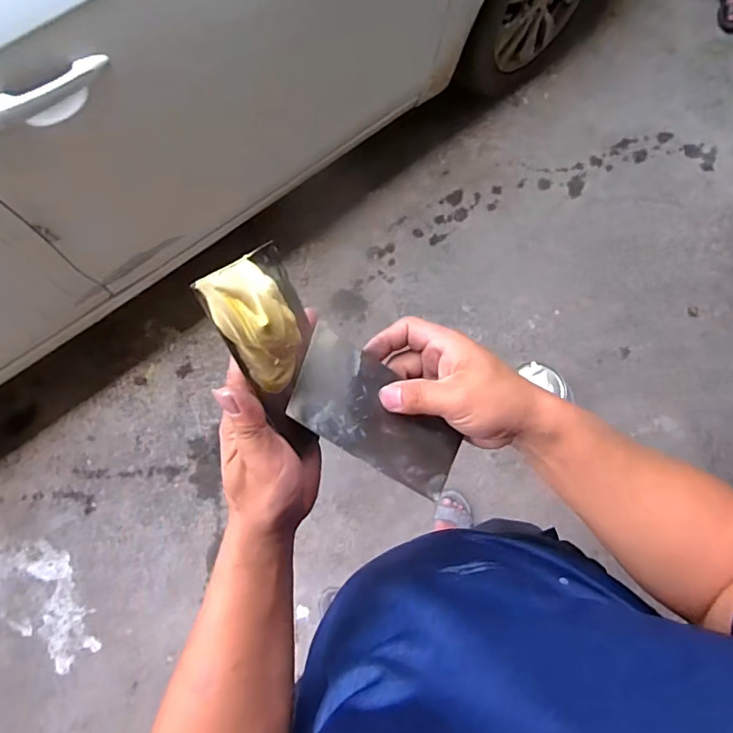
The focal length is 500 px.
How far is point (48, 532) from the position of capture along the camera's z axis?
1.343 meters

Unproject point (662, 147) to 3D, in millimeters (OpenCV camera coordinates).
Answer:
(1027, -759, 1749)

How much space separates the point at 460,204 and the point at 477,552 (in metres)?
1.460

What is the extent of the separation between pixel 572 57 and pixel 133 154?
1.612 m

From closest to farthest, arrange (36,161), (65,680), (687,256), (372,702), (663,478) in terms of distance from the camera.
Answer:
(372,702) < (663,478) < (36,161) < (65,680) < (687,256)

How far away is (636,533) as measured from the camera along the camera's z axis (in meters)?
0.354

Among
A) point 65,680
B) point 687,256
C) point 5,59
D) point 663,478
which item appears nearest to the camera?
point 663,478

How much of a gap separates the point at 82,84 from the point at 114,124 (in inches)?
9.78

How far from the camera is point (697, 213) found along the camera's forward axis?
168.1 cm

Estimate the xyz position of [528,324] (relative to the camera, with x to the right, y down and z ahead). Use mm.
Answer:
(501, -129, 1544)

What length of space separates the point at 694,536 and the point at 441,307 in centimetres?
126.9

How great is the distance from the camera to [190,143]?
116.9 centimetres

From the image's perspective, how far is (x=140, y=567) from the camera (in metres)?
1.350

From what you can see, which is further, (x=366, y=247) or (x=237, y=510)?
(x=366, y=247)

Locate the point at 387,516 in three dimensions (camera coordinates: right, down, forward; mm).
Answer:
(59, 406, 1345)

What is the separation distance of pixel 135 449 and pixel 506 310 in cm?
117.7

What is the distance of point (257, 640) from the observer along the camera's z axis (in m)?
0.333

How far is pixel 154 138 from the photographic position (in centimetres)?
110.8

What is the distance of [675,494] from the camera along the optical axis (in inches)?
13.52

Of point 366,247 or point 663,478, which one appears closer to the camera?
point 663,478

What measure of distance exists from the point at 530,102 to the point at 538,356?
947 millimetres

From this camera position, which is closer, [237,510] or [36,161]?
[237,510]

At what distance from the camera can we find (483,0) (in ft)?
4.291
